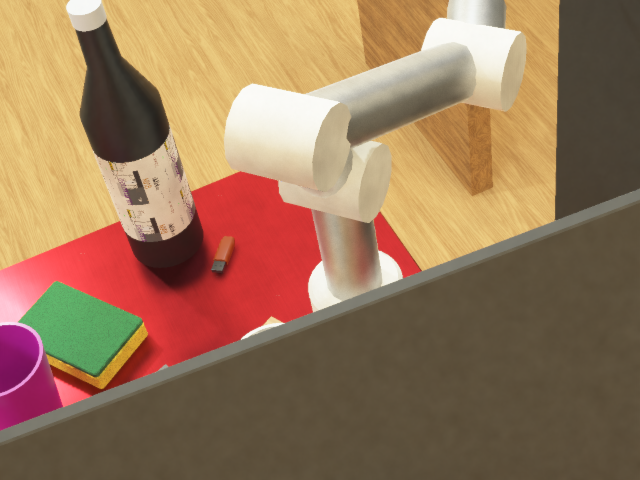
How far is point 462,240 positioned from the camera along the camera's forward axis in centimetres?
238.6

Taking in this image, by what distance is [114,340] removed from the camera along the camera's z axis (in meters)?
1.08

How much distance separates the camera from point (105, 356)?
106.5 centimetres

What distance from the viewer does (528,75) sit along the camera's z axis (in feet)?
8.85

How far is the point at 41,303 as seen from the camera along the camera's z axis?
3.673 feet

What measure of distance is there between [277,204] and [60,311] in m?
0.25

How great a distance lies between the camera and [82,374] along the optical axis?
1068 millimetres

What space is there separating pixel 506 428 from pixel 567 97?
2.634 ft

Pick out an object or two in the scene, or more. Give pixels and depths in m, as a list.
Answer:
- bottle (134, 146): 1.040 m
- sponge (84, 333): 1.087 m

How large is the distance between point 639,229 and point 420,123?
6.731 ft

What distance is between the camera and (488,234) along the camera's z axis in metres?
2.39

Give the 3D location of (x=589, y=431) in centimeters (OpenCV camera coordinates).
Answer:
(16.0, 11.3, 67.8)

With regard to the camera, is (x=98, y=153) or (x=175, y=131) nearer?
(x=98, y=153)

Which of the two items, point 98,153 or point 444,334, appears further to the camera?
point 98,153

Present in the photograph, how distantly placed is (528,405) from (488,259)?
5.37 inches

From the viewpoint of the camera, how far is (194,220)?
115.3 centimetres

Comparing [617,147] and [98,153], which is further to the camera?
[617,147]

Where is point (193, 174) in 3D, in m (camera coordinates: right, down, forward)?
(-0.290, -0.150, 2.631)
